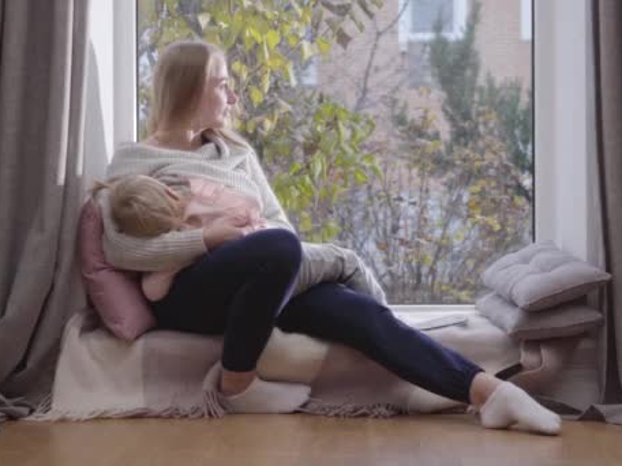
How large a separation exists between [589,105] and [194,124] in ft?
3.44

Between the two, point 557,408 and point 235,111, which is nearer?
point 557,408

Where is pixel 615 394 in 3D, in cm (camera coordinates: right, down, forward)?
(76, 40, 234)

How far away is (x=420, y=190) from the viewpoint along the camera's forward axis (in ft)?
9.73

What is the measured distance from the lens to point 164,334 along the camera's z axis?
7.84 feet

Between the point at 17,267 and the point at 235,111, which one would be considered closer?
the point at 17,267

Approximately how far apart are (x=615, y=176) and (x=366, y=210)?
2.91 feet

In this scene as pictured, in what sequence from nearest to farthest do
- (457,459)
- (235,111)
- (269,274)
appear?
1. (457,459)
2. (269,274)
3. (235,111)

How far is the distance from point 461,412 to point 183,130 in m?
1.06

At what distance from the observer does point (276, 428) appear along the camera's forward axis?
2.09 metres

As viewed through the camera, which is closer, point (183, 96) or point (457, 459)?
point (457, 459)

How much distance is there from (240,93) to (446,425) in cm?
135

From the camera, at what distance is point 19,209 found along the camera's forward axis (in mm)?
2414

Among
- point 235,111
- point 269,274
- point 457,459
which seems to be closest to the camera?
point 457,459

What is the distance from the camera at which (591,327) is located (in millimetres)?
2346

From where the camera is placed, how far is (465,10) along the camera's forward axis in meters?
2.92

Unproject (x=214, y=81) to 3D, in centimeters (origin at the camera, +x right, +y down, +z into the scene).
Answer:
(-26, -41, 253)

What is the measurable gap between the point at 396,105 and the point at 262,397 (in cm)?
112

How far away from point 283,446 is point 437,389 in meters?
0.44

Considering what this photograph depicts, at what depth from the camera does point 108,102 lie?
9.23 feet

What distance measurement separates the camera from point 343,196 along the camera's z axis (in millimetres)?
2996

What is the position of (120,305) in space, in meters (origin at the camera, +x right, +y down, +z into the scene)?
(-0.48, 0.18, 2.34)

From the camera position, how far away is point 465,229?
2.97 metres
